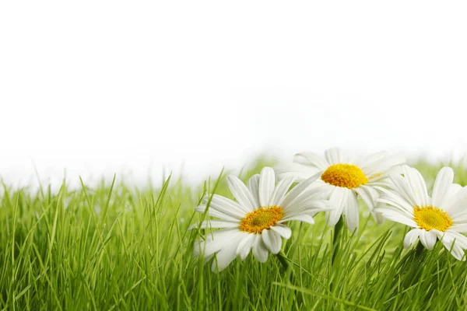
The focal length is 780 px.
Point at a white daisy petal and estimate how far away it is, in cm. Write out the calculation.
Pixel: (395, 215)
Opposite edges: (375, 207), (416, 224)
Apparent size = √((416 - 375)² + (224 - 207)²) = 44 px
Actual size ≈ 1.8 cm
Depth = focal length · actual size / apparent size = 780 · 1.8 / 44 = 31.9 cm
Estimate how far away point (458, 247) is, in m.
0.316
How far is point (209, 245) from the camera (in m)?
0.307
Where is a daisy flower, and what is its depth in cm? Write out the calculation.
Pixel: (255, 217)
Opposite edges: (194, 249), (317, 176)
Apparent size = √((317 - 194)² + (249 - 176)²) = 143 px
Actual size ≈ 5.7 cm
Depth = focal length · actual size / apparent size = 780 · 5.7 / 143 = 31.1 cm
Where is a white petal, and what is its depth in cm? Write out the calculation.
Pixel: (215, 224)
Opposite edges: (188, 228), (237, 223)
Apparent size = √((237 - 188)² + (228 - 223)²) = 49 px
Actual size ≈ 2.0 cm
Depth = focal length · actual size / apparent size = 780 · 2.0 / 49 = 31.8 cm
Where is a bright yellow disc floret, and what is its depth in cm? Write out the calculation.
Pixel: (344, 176)
Opposite edges: (321, 174), (367, 178)
Apparent size = √((367 - 321)² + (178 - 174)²) = 46 px
Actual size ≈ 2.0 cm
Depth = focal length · actual size / apparent size = 780 · 2.0 / 46 = 33.9 cm
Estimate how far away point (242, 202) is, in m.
0.327
